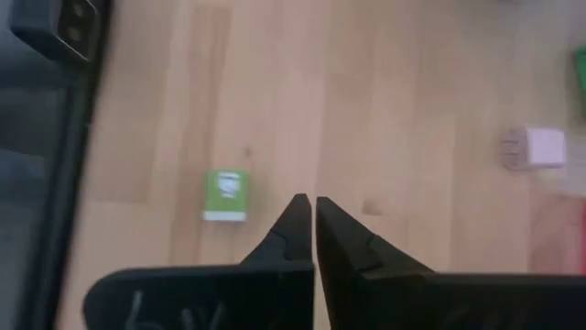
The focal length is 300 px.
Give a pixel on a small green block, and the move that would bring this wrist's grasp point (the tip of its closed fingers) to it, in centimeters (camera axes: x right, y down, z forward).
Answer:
(226,194), offset (-6.1, 0.5, 11.2)

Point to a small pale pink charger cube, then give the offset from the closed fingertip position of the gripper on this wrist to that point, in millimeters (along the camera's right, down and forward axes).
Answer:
(540, 148), offset (231, -33, 178)

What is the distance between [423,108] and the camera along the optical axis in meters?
0.295

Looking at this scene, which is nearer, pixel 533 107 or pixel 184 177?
pixel 184 177

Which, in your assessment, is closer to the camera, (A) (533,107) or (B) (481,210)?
(B) (481,210)

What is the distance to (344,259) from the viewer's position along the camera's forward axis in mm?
68

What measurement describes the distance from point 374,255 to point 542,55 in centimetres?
39.7

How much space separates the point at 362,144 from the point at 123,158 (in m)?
0.208

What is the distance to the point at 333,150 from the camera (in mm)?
274

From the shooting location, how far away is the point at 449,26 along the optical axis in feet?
1.016

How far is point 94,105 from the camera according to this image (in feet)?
0.791

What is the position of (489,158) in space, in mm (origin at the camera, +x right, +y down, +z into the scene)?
(203, -5, 305)

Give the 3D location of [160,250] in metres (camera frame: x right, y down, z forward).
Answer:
(-0.108, 0.071, 0.239)

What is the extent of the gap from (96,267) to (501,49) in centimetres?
44.2

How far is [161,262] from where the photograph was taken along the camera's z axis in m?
0.239

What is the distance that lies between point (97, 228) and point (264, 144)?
0.149 m

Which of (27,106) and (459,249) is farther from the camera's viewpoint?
(459,249)

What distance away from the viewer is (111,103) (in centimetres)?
24.3

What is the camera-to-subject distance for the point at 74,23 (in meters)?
0.219
